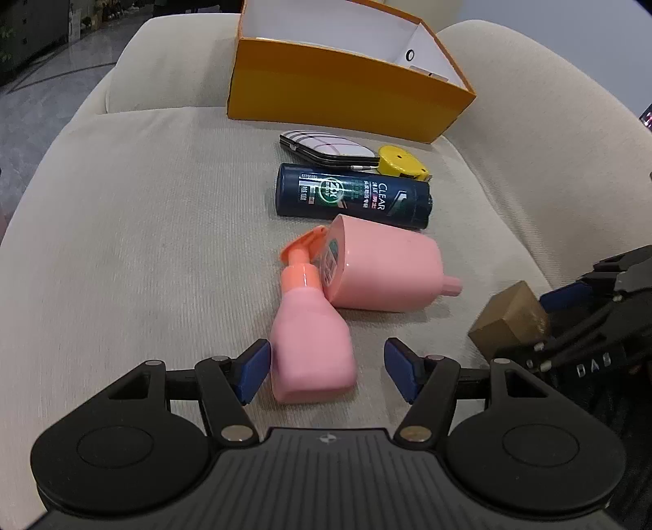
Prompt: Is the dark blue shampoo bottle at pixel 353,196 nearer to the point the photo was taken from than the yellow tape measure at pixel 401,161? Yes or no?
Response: yes

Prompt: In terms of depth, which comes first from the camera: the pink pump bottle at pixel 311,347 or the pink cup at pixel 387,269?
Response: pink pump bottle

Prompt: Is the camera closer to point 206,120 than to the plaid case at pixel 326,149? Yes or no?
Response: no

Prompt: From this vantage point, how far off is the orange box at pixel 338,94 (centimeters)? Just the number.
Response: 29.5

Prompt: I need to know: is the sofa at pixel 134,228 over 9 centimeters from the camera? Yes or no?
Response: yes

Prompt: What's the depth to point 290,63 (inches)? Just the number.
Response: 9.7

